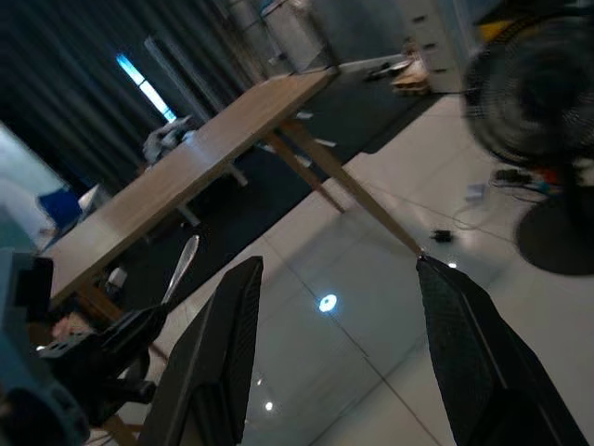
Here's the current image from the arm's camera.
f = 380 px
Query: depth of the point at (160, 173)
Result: Looks like 106.0 centimeters.
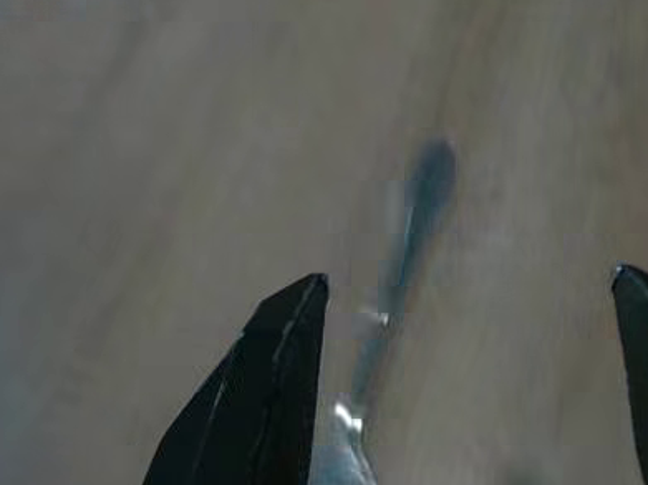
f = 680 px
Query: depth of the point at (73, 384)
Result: Looks like 23.0 centimeters.
